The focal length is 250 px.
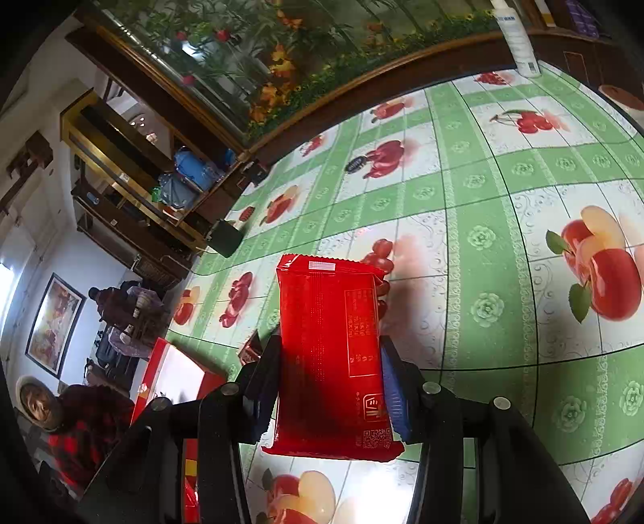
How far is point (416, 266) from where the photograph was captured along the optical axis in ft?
0.60

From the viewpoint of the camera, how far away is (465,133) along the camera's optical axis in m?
0.22

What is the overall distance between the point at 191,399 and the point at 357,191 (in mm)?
349

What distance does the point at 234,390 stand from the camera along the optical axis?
7.4cm

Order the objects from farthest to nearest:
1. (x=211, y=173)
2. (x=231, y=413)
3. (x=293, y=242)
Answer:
(x=211, y=173) > (x=293, y=242) > (x=231, y=413)

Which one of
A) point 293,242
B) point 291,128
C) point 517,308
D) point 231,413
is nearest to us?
point 231,413

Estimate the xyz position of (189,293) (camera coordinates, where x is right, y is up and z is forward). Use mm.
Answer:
(-297, -33, 470)

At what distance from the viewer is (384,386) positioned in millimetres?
95

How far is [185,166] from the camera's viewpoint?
1371 millimetres

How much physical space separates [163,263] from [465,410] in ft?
13.10

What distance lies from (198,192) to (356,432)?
192.7cm

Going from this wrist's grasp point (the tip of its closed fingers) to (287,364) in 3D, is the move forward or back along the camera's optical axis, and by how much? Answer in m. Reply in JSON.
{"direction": "back", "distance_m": 0.024}

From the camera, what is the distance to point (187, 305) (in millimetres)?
450

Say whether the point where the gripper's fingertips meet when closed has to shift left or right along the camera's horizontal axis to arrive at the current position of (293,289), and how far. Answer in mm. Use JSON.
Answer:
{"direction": "left", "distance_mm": 19}

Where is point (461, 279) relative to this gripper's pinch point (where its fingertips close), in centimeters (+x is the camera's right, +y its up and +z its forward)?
(9.0, 3.5, 2.4)

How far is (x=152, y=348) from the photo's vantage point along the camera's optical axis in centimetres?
263.1

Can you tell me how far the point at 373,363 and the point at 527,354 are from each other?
0.300 feet

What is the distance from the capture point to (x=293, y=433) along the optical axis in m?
0.09

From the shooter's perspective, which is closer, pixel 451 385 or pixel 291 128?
pixel 451 385

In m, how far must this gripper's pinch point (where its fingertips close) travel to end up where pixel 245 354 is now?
0.13

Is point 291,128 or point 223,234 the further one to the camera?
point 291,128

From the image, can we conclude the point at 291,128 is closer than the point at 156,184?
Yes

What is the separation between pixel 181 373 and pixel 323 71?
1.29 metres

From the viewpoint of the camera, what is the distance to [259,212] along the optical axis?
0.47 meters

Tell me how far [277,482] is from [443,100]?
0.52 m

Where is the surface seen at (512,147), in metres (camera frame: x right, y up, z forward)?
(0.184, 0.131, 0.172)

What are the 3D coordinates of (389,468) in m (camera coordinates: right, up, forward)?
(0.037, -0.114, 0.113)
